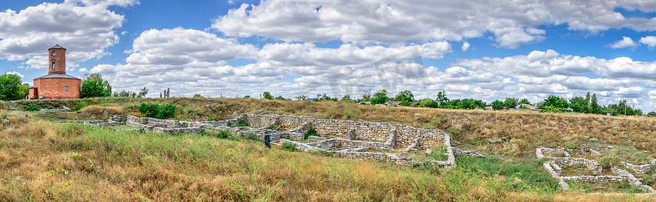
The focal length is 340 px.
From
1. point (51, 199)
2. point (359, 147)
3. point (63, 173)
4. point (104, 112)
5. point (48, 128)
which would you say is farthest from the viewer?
point (104, 112)

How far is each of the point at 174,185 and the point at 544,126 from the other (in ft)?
66.0

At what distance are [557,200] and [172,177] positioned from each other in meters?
6.31

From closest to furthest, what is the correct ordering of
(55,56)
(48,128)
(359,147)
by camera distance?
(48,128)
(359,147)
(55,56)

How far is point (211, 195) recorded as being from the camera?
5.12 m

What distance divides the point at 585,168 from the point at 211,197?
13.9 meters

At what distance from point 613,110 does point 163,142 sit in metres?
54.6

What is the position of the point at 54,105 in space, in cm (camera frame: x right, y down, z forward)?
(-2094, 39, 2607)

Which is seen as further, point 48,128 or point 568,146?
point 568,146

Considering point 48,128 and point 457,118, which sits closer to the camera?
point 48,128

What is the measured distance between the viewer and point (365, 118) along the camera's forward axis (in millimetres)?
22787

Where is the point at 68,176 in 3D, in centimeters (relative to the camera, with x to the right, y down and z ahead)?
(-441, 128, 578)

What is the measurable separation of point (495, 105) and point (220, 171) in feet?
159

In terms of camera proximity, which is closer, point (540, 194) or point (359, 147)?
point (540, 194)

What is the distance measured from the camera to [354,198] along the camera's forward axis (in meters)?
5.02

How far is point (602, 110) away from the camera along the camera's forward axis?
4333cm

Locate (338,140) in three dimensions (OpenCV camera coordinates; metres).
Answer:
(0.53, 1.92, 16.50)

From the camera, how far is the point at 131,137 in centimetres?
892

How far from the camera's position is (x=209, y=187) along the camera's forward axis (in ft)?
17.3

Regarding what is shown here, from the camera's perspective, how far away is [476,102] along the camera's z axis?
46.7 meters

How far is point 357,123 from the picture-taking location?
20.1m

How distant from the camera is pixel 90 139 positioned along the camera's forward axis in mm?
8245

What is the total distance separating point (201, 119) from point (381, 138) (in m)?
11.8
